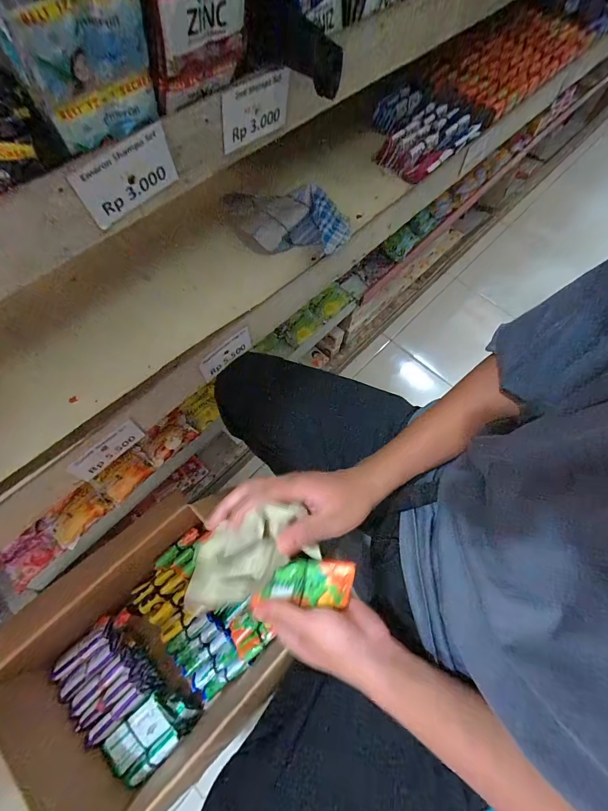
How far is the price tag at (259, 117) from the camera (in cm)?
38.6
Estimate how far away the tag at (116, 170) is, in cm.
33.1
